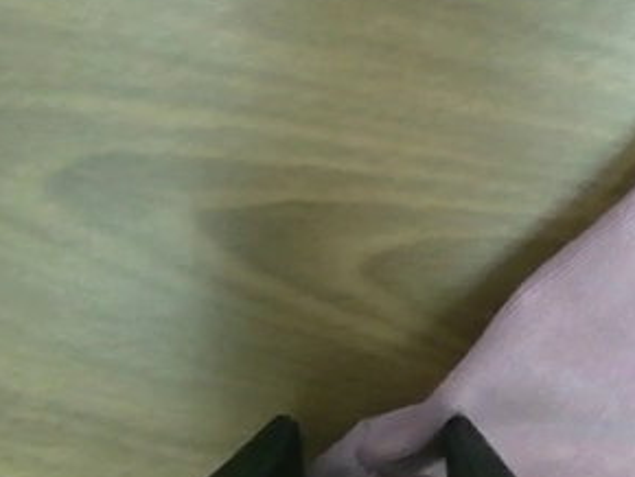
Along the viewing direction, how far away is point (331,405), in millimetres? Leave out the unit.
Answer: 149
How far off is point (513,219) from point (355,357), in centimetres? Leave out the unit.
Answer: 3.5
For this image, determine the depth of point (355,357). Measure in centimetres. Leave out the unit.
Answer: 14.6
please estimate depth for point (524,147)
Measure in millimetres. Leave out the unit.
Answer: 135
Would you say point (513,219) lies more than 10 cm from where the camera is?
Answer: yes
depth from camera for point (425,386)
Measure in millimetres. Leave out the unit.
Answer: 148
